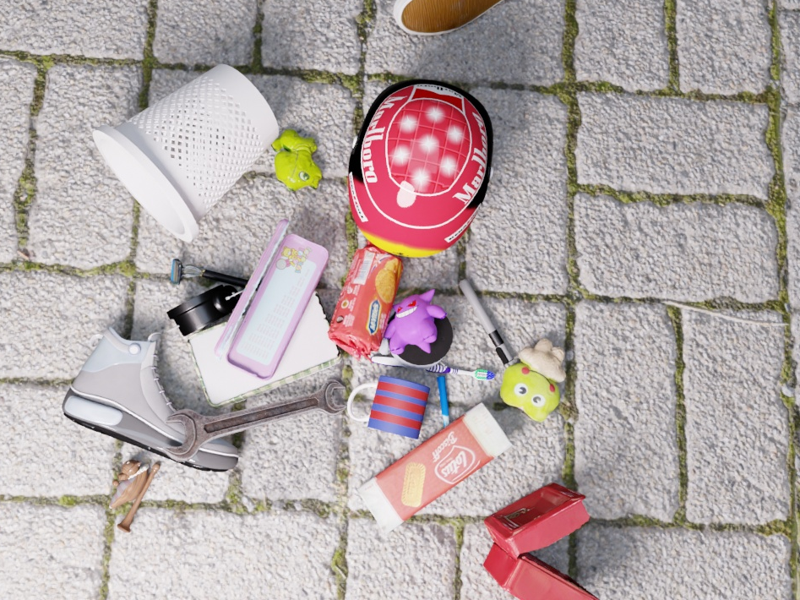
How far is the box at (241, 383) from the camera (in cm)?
112.7
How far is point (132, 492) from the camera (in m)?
1.071
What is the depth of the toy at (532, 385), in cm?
114.1
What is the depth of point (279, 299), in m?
1.026
